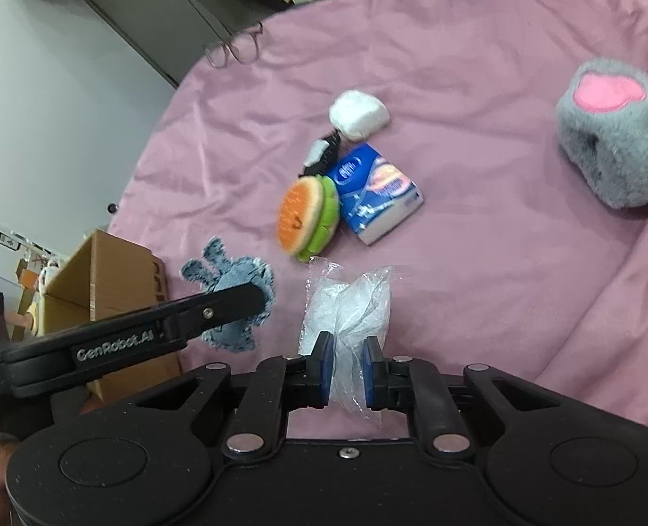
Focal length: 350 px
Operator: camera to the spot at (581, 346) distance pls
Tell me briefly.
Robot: Depth: 14.0 cm.
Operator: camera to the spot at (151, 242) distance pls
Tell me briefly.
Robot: Depth: 40.1 cm.
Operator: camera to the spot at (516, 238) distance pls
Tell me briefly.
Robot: Depth: 19.3 cm.
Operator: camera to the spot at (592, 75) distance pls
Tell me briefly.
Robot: Depth: 14.4 cm.
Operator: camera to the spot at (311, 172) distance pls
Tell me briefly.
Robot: Depth: 28.8 cm.
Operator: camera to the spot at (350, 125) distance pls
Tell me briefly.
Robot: Depth: 27.7 cm.
